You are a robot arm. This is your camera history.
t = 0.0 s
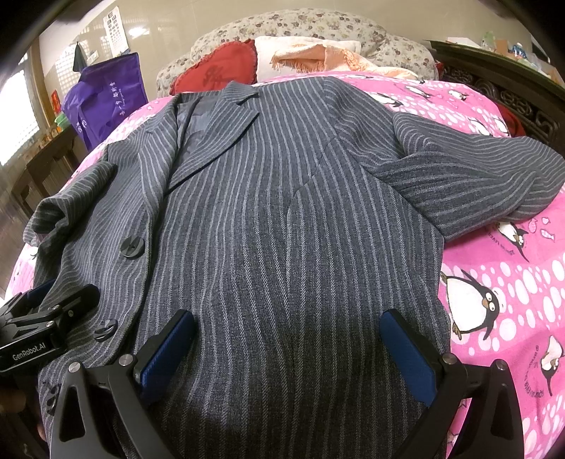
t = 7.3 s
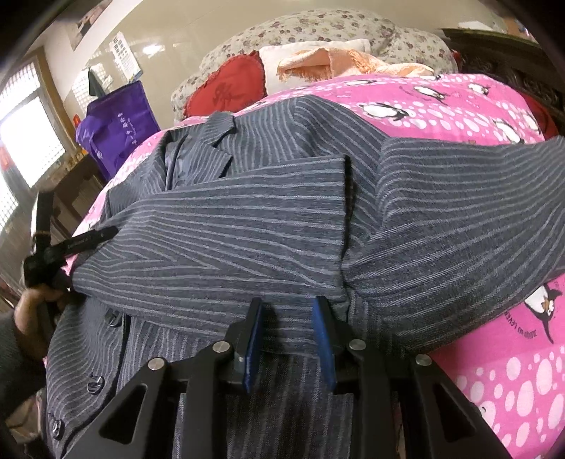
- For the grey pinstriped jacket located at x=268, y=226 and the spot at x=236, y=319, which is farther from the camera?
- Between the grey pinstriped jacket located at x=268, y=226 and the spot at x=236, y=319, the one lying at greater depth is the grey pinstriped jacket located at x=268, y=226.
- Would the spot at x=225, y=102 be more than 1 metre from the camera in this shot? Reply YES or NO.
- NO
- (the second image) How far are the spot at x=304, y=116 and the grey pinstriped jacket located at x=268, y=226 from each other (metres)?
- A string stretched from the spot at x=304, y=116 to the grey pinstriped jacket located at x=268, y=226 would measure 0.104 metres.
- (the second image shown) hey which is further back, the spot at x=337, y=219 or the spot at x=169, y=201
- Out of the spot at x=337, y=219 and the spot at x=169, y=201, the one further from the camera is the spot at x=169, y=201.
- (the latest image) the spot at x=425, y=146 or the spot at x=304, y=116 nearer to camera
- Depth-wise, of the spot at x=425, y=146 and the spot at x=304, y=116, the nearer is the spot at x=425, y=146.
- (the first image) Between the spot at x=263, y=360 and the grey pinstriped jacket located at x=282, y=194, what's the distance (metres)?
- The segment joining the spot at x=263, y=360 and the grey pinstriped jacket located at x=282, y=194 has a length of 0.105 metres.
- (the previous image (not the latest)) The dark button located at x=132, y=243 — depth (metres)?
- Along the camera's viewing axis, the dark button located at x=132, y=243 is 0.139 metres out.
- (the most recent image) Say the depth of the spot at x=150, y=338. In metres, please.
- Relative to the camera, the spot at x=150, y=338 sits at a depth of 0.122 metres.
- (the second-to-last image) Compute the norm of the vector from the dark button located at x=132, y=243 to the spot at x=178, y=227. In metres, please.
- The dark button located at x=132, y=243 and the spot at x=178, y=227 are 0.042 metres apart.
